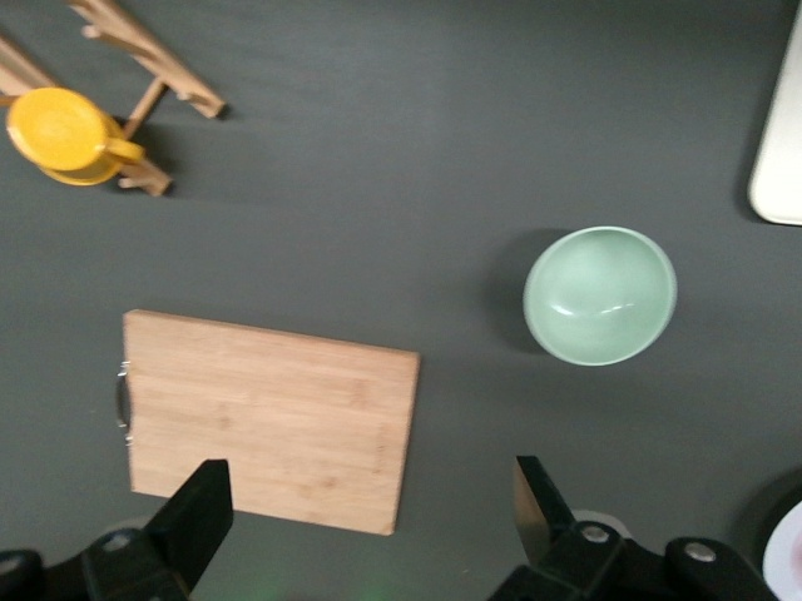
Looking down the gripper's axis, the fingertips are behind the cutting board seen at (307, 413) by 382mm.
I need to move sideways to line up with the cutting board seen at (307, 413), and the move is 101mm left.
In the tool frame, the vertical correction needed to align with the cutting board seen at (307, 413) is 95mm down.
